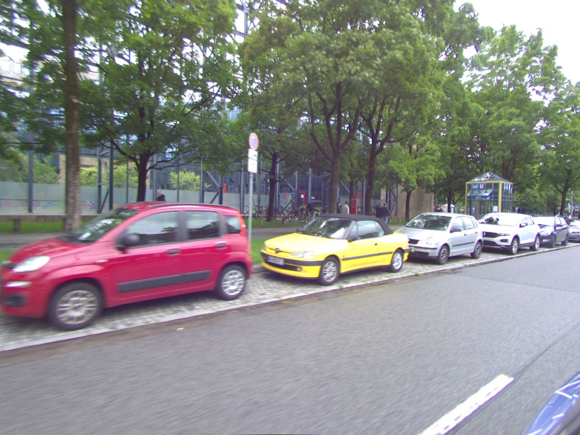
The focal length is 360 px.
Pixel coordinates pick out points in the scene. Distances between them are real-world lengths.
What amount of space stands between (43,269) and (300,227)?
5738 mm

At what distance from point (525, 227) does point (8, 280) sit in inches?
639

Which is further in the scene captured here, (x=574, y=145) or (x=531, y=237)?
(x=574, y=145)

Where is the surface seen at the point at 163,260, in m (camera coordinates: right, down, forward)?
(-1.78, 0.58, 5.03)

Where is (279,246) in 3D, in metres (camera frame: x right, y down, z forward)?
(-0.22, 0.56, 7.37)

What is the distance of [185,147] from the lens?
59.1 feet

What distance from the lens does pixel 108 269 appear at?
4517mm

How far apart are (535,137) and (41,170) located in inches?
1597

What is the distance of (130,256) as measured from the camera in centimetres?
470

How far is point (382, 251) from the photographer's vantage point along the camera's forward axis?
8.48m

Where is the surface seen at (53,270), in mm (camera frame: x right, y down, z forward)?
(-2774, 595, 4137)

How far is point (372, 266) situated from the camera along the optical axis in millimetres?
8311

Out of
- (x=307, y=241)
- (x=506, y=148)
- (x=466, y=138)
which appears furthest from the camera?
(x=466, y=138)

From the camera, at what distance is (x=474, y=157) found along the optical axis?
39.7 meters

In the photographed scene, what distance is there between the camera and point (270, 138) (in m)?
17.5

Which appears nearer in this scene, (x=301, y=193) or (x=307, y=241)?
(x=307, y=241)

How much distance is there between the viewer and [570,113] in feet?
93.2

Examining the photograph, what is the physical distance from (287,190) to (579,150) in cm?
2682

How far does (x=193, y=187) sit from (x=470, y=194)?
23.9 m

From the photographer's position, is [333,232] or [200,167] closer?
[333,232]

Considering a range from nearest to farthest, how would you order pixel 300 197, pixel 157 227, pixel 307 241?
pixel 157 227, pixel 307 241, pixel 300 197

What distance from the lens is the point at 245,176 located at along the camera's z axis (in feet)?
104

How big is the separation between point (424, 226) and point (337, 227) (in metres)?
3.46
